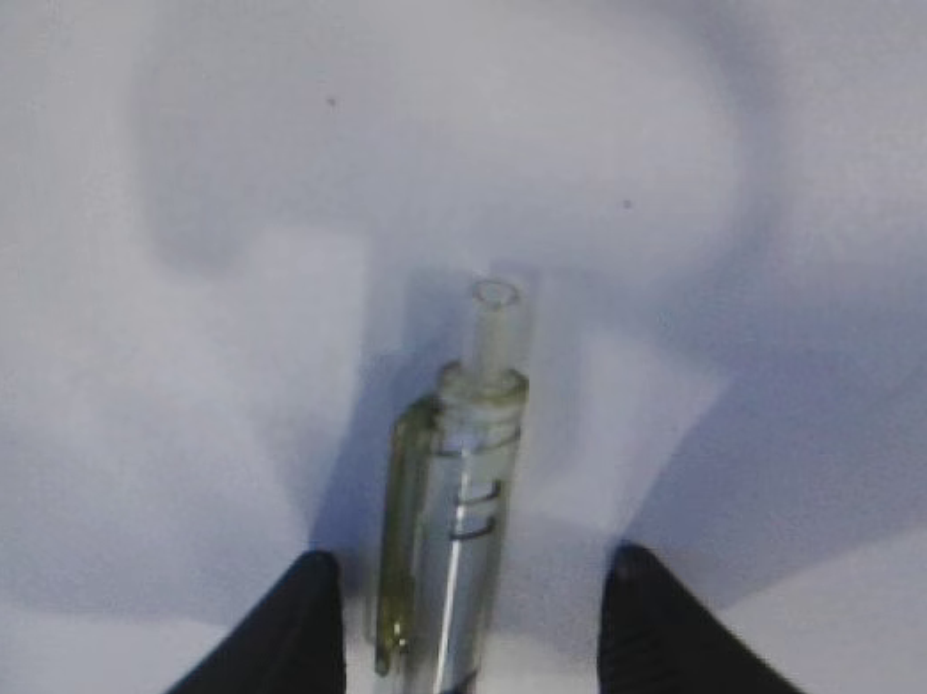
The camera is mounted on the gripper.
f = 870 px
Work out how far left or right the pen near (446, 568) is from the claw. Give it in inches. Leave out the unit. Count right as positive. -0.1
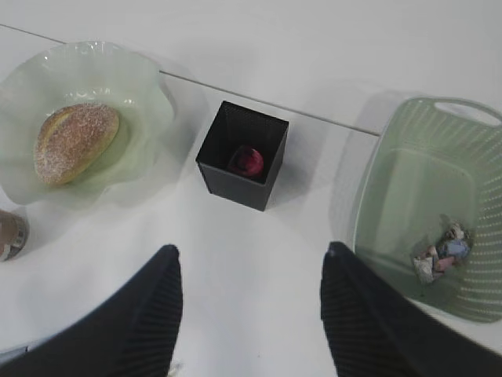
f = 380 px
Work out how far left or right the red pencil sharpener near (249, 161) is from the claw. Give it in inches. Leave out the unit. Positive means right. 0.2
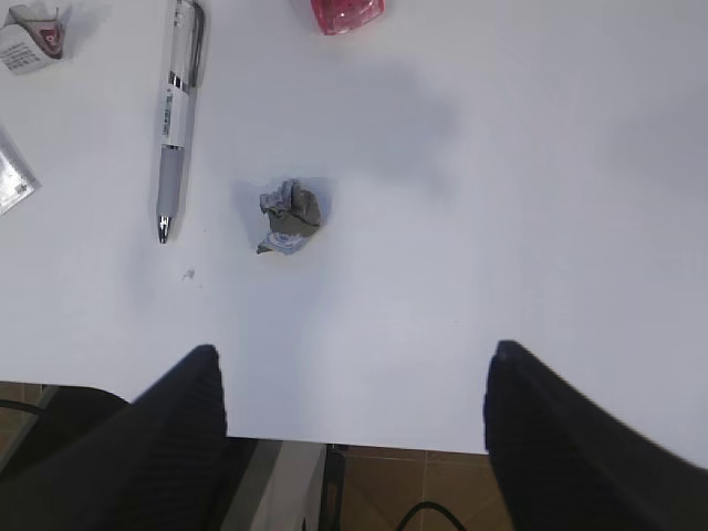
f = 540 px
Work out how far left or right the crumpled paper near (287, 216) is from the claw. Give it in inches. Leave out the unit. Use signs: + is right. -1.2
